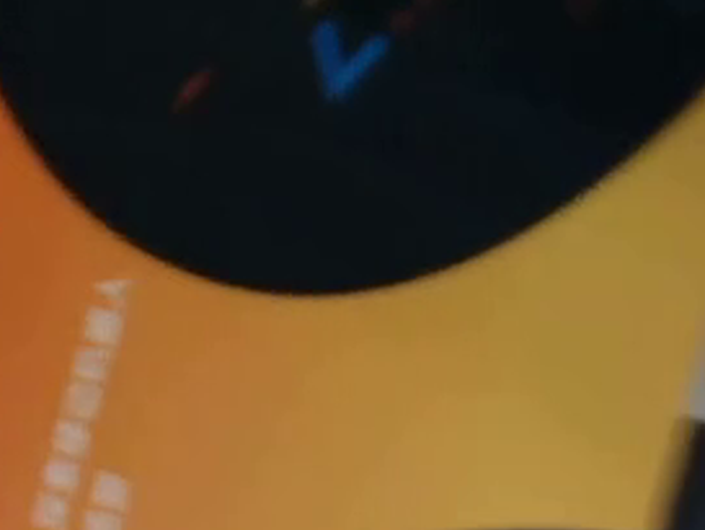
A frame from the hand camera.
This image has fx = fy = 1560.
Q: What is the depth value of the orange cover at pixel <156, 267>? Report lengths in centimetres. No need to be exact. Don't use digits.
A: Seventeen centimetres
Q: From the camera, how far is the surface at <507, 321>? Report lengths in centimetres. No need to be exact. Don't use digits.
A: Sixteen centimetres
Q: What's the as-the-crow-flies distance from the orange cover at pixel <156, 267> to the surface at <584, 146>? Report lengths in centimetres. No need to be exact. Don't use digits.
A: Five centimetres
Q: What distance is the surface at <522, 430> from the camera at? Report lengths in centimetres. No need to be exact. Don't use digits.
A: Sixteen centimetres
